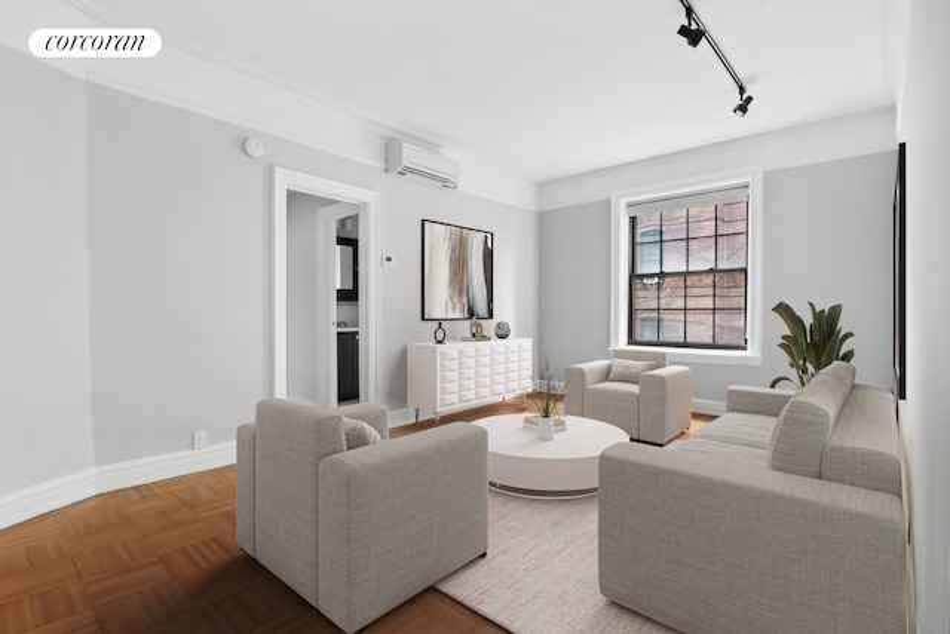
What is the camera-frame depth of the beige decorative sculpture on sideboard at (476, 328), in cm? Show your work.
Opposite edges: (461, 337), (491, 337)
Actual size parallel to the image plane ≈ 32.0 cm
Apparent size = 491 − 461 = 30 px
Focal length ≈ 470 px
Depth = focal length × actual size / apparent size = 470 × 32.0 / 30 = 501.3 cm
